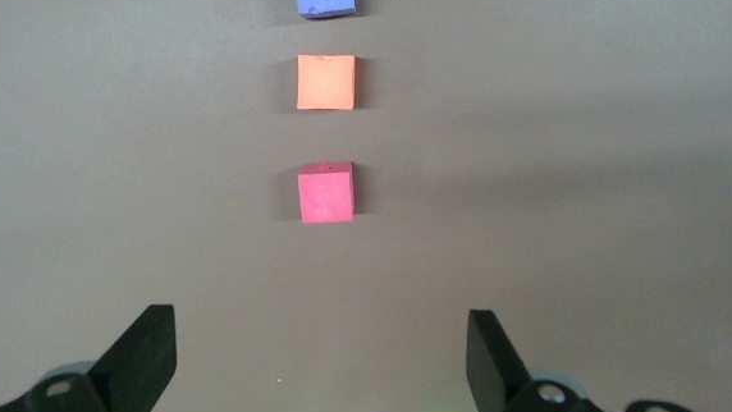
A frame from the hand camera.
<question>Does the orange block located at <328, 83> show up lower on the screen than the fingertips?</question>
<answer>no</answer>
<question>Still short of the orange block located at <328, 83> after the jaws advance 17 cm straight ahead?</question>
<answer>yes</answer>
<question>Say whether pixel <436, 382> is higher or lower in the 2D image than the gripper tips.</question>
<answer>lower</answer>
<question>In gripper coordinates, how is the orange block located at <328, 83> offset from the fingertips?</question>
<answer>left by 1.8 cm, up by 10.1 cm and forward by 39.8 cm</answer>
